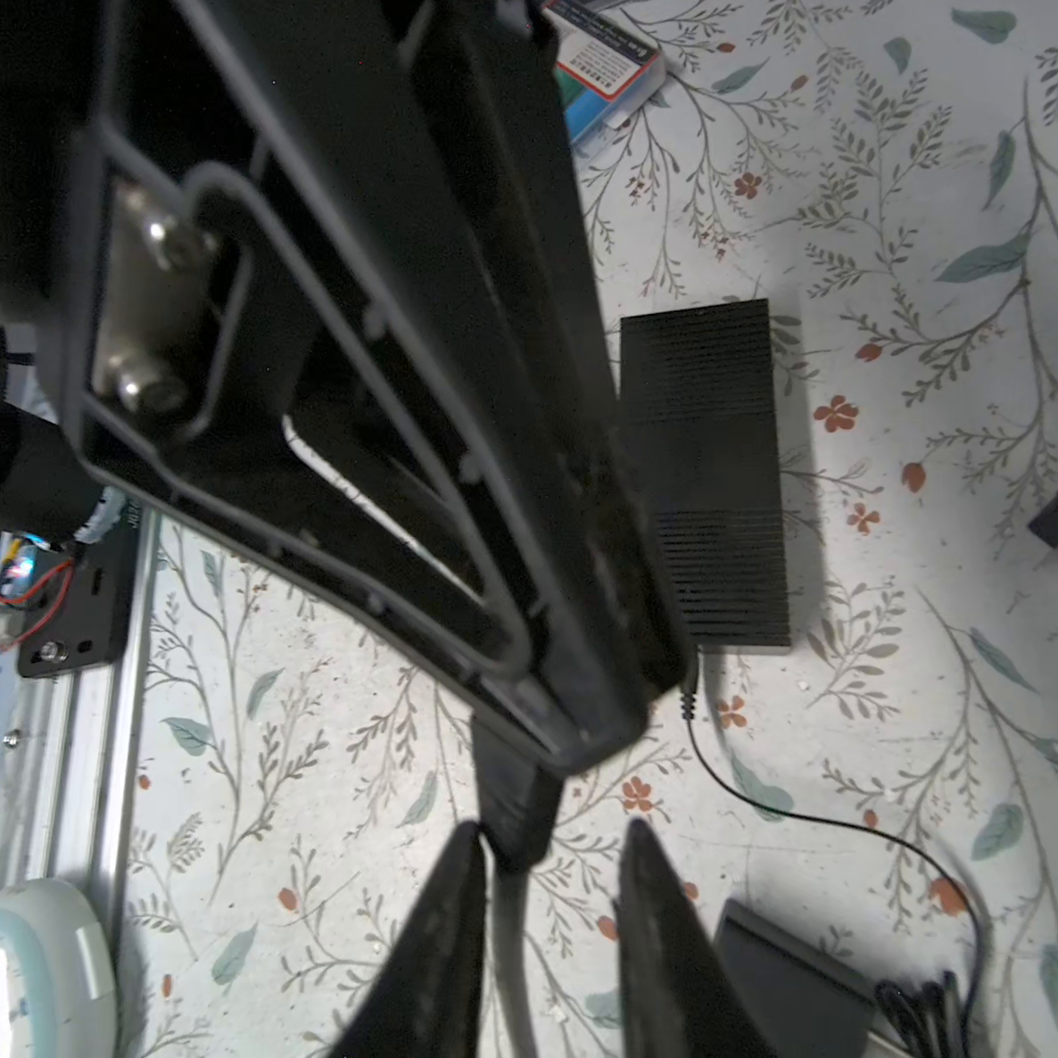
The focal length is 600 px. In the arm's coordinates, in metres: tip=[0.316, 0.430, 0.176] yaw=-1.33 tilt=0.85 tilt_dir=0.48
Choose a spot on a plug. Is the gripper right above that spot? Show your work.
Plug: at (516, 809)
Going straight down, the gripper lands at: (547, 851)
Offset right in the image ≈ 0.000 m
Offset up in the image ≈ 0.007 m
Image right, in the arm's axes = (cos(yaw), sin(yaw)) = (cos(-1.33), sin(-1.33)) = (0.238, -0.971)
Image up, in the arm's axes = (-sin(yaw), cos(yaw)) = (0.971, 0.238)
Move = offset right · image right + offset up · image up = 0.000 · (0.238, -0.971) + 0.007 · (0.971, 0.238) = (0.007, 0.002) m
Goal = tip + move = (0.316, 0.430) + (0.007, 0.002) = (0.323, 0.432) m
Distance to move = √(0.007² + 0.002²) = 0.007 m
Lined up (within 0.02 m)? 0.007 < 0.02, so yes
